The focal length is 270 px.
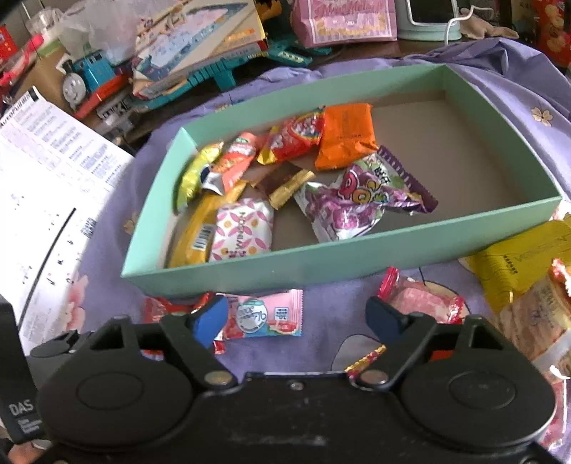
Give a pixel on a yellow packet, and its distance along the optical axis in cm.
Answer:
(517, 257), 14.1 cm

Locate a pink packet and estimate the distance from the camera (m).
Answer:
(260, 314), 0.198 m

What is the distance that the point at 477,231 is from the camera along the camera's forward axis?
152 mm

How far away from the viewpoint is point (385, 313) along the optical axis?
0.103 meters

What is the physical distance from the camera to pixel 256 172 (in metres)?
0.305

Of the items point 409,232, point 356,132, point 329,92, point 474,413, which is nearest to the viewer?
point 474,413

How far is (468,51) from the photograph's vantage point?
1.040 ft

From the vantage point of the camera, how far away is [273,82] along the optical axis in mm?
431

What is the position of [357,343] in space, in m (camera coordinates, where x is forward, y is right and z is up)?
(0.177, 0.045, -0.078)

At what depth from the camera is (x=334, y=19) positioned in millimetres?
387

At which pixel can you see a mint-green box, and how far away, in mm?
(321,260), 177 mm

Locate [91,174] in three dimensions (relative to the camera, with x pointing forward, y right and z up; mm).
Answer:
(484, -493, 146)

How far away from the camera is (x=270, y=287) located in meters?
0.211

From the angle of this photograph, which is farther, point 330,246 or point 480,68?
point 480,68

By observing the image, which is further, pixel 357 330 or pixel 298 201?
pixel 298 201

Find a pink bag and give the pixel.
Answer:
(342, 18)

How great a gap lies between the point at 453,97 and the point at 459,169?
0.124 meters

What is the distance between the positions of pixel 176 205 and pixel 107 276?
0.488 ft

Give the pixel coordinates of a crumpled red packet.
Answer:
[160,308]

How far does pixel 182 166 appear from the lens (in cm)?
33.1

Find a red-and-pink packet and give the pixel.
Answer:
[421,302]

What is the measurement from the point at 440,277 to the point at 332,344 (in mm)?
98

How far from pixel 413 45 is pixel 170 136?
0.537 m
